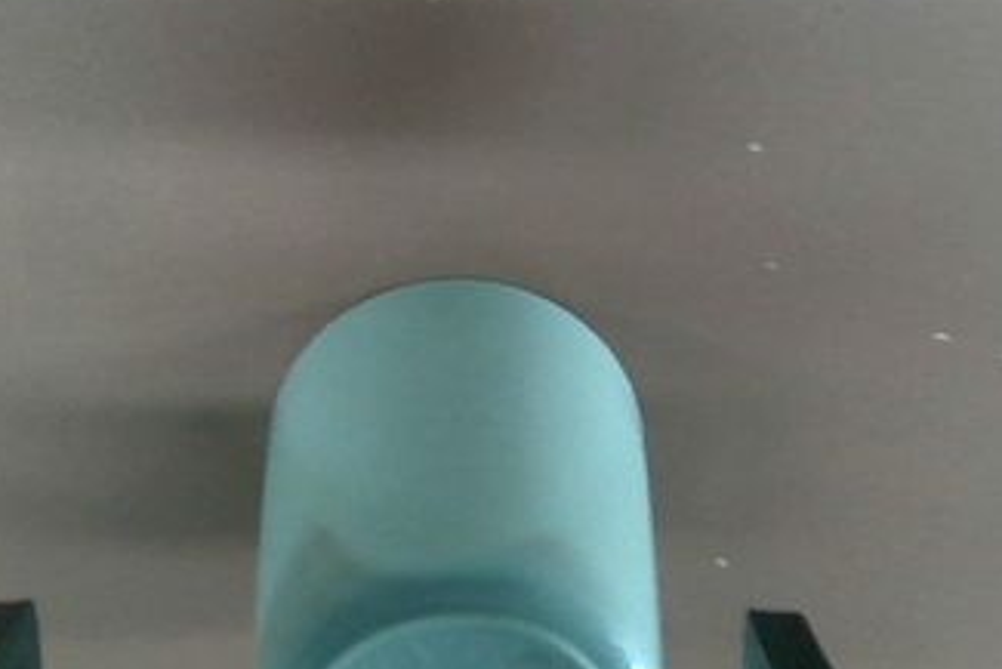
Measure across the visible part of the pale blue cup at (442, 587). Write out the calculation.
True size: about 5.7 cm
Endpoints: (260, 587), (655, 587)
Apparent size = 655 - 260 = 395 px
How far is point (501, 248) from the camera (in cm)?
22.6
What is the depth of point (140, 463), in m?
0.236
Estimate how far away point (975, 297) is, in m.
0.232
